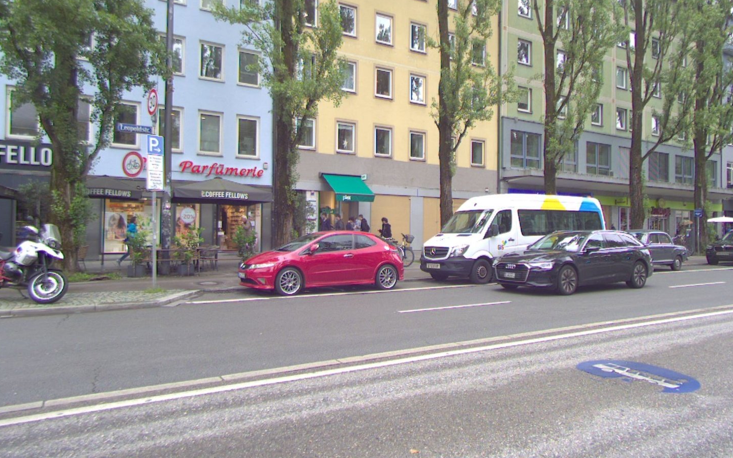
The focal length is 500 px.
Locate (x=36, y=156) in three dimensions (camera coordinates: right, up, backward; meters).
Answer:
(-12.13, 2.54, -17.94)

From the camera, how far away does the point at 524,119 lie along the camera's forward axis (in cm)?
3138

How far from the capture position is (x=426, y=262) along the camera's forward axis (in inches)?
569

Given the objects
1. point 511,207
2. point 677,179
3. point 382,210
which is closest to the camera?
point 511,207

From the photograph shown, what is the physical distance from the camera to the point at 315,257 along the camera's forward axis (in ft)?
38.1

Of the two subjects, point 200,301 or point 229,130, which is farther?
point 229,130

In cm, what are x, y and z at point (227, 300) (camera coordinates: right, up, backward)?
(-274, -135, -982)

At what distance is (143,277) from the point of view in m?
13.1

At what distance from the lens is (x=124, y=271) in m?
13.9

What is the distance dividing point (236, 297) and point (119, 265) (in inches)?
323

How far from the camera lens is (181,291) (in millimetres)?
10791

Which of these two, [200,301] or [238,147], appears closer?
[200,301]

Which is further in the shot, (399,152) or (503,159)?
(503,159)

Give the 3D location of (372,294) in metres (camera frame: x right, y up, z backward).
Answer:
(0.14, -1.41, -11.38)

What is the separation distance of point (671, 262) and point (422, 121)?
44.2ft

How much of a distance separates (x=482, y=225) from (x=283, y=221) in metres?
6.52

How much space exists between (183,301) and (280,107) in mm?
8932

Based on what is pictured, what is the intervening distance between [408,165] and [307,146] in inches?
237

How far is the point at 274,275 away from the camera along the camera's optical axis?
11173 mm

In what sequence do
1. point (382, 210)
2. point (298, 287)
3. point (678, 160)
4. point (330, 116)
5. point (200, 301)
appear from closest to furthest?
point (200, 301), point (298, 287), point (330, 116), point (382, 210), point (678, 160)

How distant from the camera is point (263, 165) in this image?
893 inches

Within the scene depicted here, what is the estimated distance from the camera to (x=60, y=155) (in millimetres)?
13192

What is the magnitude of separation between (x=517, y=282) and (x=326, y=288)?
16.3ft
